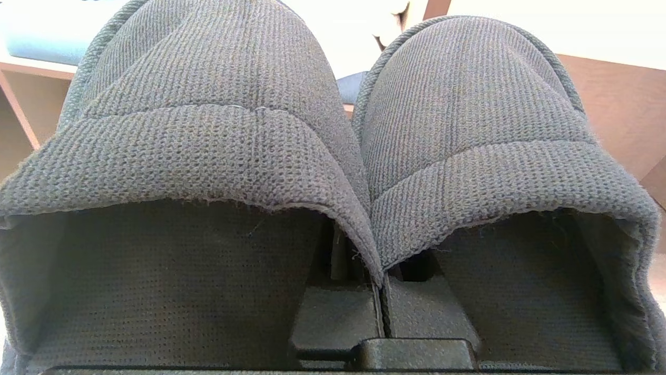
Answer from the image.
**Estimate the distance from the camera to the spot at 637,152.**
129.1 centimeters.

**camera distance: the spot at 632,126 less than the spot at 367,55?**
No.

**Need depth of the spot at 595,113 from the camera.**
119.6 centimeters.

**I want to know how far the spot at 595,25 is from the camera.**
54.3 centimeters.

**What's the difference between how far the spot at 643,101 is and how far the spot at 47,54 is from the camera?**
50.2 centimeters.

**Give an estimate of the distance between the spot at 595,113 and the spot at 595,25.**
83.0 centimeters.

